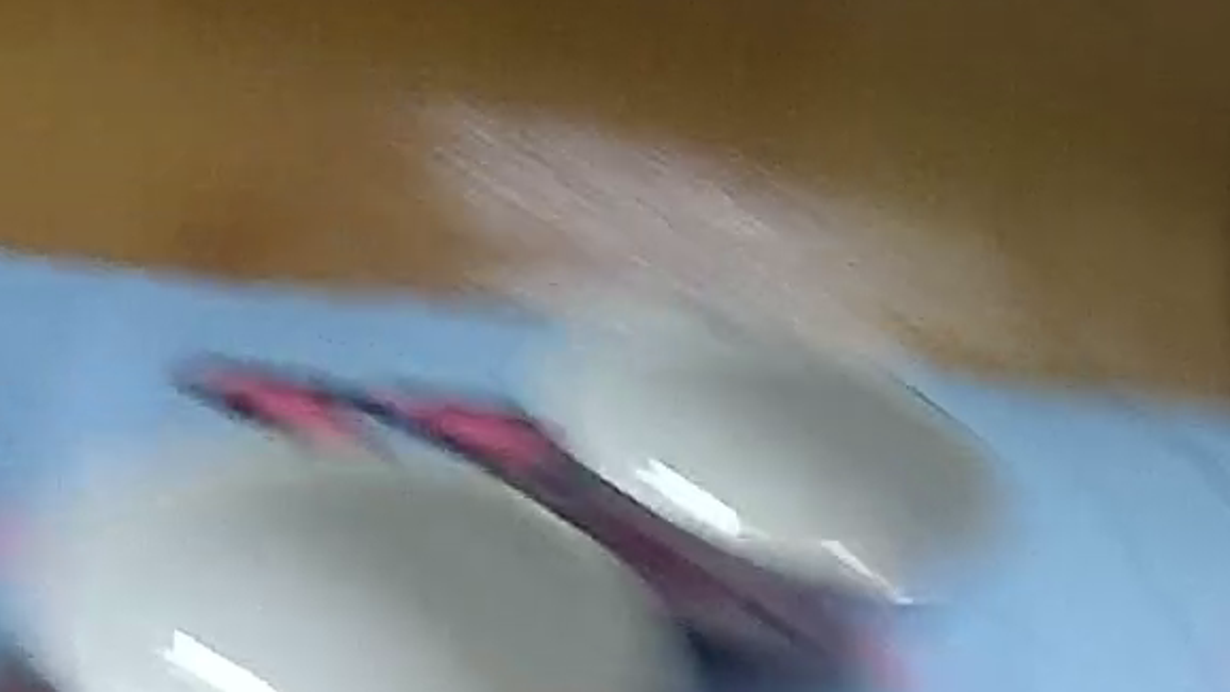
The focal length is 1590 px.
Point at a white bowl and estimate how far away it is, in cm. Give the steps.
Pixel: (267, 618)
Edges: (13, 633), (671, 633)
Apparent size = 671 - 13 = 658 px
Real size ~ 9.7 cm
Depth = focal length * real size / apparent size = 1590 * 9.7 / 658 = 23.4 cm
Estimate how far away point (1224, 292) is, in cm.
50.0
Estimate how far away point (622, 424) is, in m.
0.310
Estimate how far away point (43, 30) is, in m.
0.398
